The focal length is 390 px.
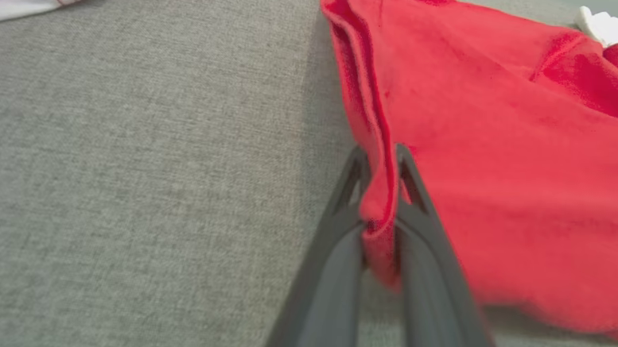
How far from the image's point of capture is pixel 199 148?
5.49 inches

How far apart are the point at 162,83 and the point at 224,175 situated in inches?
1.83

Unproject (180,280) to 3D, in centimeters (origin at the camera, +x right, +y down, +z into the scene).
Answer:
(-3.5, 2.9, 11.6)

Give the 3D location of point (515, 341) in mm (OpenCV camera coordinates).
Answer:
(66, 54, 121)

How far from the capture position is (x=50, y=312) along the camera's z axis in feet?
0.353

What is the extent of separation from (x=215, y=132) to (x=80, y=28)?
7.3 cm

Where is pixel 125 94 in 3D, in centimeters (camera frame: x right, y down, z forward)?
(-6.5, -2.9, 14.6)

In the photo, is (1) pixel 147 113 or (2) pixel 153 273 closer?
(2) pixel 153 273

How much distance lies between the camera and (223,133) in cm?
14.5

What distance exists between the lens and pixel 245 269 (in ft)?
0.394

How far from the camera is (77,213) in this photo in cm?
12.1

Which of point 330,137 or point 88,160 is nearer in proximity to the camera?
point 88,160

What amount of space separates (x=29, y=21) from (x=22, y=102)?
0.044m

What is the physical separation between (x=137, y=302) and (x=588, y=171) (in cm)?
16.4

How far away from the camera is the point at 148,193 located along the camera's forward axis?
128 mm

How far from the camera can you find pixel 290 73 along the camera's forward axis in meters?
0.168

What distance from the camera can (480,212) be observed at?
0.421 ft

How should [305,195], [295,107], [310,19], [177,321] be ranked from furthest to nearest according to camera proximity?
1. [310,19]
2. [295,107]
3. [305,195]
4. [177,321]

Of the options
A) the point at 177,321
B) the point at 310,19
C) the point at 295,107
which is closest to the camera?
the point at 177,321

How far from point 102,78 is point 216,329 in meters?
0.098

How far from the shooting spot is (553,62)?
190 millimetres
